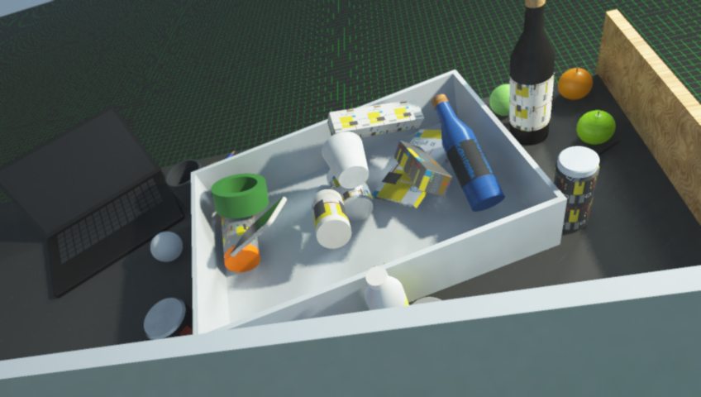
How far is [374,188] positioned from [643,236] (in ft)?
1.593

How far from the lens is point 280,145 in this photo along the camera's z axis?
3.103 ft

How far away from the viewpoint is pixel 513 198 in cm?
83.1

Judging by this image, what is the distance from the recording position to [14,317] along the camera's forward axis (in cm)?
97.3

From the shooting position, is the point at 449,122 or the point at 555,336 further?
the point at 449,122

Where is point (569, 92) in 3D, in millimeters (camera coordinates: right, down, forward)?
(457, -222, 930)

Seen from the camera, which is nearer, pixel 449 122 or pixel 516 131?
pixel 449 122

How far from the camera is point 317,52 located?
2.822 m

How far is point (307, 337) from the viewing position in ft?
1.288

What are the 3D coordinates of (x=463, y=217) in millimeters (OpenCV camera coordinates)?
(211, 36, 831)

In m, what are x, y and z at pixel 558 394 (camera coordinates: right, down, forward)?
(0.239, 0.226, 0.511)

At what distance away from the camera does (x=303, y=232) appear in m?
0.910

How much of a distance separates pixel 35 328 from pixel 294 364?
0.798 m

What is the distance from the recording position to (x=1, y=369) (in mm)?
459

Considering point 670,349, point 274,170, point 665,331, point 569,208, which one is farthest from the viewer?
point 274,170

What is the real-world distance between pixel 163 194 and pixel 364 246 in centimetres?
55.7

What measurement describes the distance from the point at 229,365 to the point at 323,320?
0.371ft

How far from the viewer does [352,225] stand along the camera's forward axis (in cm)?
88.9

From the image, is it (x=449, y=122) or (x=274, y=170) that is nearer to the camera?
(x=449, y=122)

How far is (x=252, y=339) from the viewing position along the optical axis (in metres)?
0.405

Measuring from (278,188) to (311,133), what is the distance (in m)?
0.157

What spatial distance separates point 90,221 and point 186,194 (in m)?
0.290

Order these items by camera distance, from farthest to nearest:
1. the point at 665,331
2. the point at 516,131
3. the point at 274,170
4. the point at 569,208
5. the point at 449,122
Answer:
the point at 274,170 > the point at 516,131 > the point at 449,122 > the point at 569,208 > the point at 665,331
